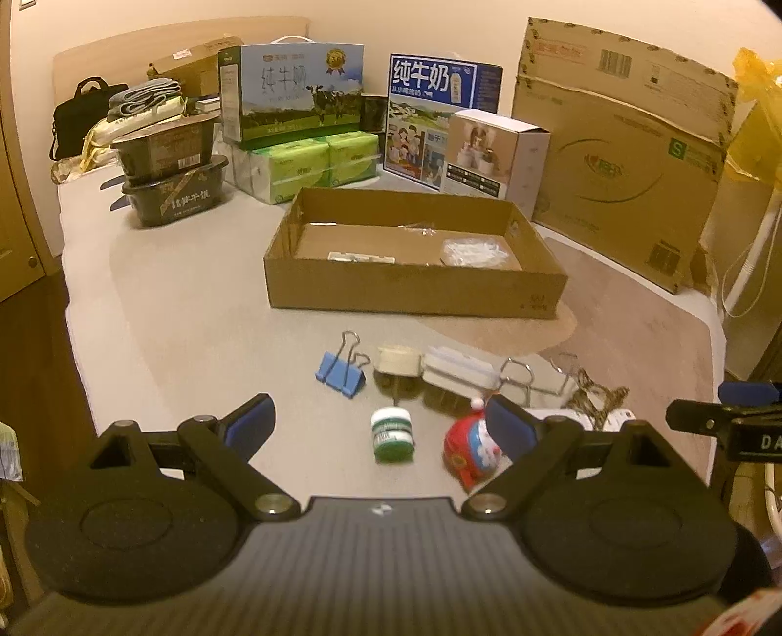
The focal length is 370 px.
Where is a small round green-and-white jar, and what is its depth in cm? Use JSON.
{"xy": [392, 435], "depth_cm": 25.0}
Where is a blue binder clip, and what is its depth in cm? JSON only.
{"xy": [341, 374], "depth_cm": 31.1}
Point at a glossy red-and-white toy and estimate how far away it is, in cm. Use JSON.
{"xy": [467, 452], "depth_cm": 23.3}
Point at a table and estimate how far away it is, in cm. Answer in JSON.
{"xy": [196, 313], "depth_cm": 37.5}
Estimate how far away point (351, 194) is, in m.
0.520
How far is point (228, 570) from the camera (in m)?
0.041
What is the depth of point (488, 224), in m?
0.549
